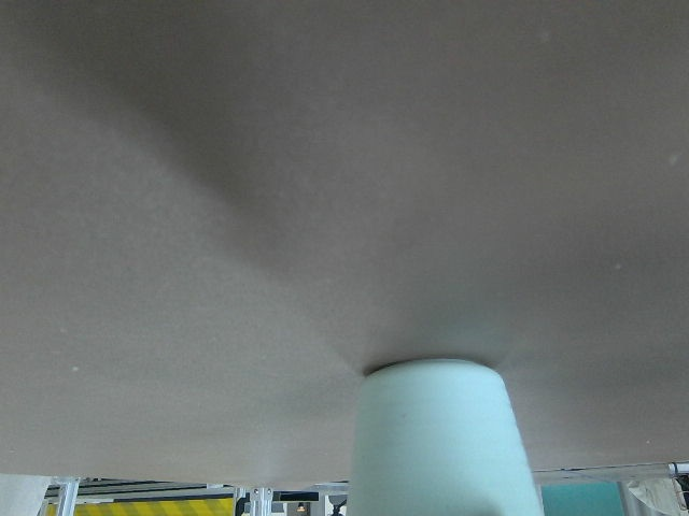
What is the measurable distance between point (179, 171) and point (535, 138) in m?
0.06

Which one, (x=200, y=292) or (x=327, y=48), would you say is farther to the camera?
(x=200, y=292)

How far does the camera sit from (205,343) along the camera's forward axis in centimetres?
16.0

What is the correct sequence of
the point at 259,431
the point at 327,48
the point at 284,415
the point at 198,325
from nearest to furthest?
the point at 327,48 → the point at 198,325 → the point at 284,415 → the point at 259,431

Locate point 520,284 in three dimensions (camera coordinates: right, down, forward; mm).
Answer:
(44, 6, 125)

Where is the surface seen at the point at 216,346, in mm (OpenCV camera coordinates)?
(-42, 28, 164)

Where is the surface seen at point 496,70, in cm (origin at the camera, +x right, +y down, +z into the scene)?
(2.0, -2.5, 6.4)

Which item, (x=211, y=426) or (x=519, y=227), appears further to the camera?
(x=211, y=426)

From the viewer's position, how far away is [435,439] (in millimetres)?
166

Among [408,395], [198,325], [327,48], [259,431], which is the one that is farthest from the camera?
[259,431]

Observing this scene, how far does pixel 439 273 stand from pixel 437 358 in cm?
7.6

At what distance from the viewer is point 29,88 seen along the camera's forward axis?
6.5 centimetres

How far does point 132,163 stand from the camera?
0.259ft

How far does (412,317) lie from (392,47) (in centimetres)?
9.6

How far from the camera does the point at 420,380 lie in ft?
0.59

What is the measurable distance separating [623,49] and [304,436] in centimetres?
33.6

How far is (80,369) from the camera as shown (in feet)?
0.60

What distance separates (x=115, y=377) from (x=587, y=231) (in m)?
0.17

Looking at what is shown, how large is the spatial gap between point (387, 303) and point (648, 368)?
0.14 meters

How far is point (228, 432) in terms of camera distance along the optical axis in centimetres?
32.9

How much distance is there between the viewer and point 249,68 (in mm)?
63

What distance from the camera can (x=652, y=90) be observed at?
0.07 m
